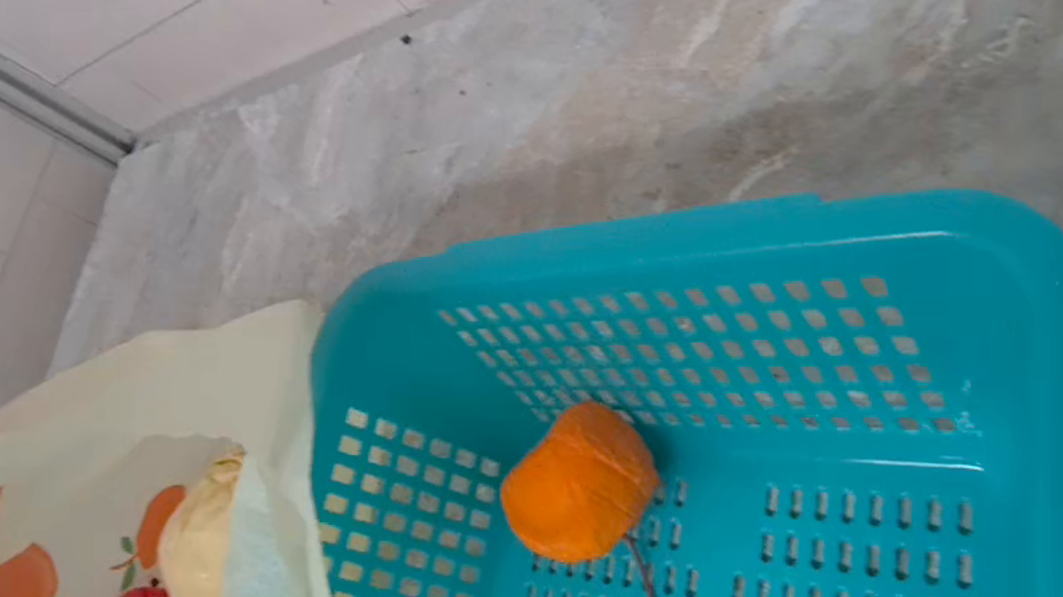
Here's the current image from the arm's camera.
1. To put the basket @ (1044, 287) where the orange round fruit @ (579, 501) is, should it go right or left in the photo?
Left.
2. The orange round fruit @ (579, 501) narrower than 2.3 cm? Return a boolean.
False
3. would the basket @ (1044, 287) travel farther from the camera or closer to it on its way to the orange round fruit @ (579, 501)?
Farther.
4. In the image, going from the orange round fruit @ (579, 501) to the basket @ (1044, 287), is the direction up or down?
Up.
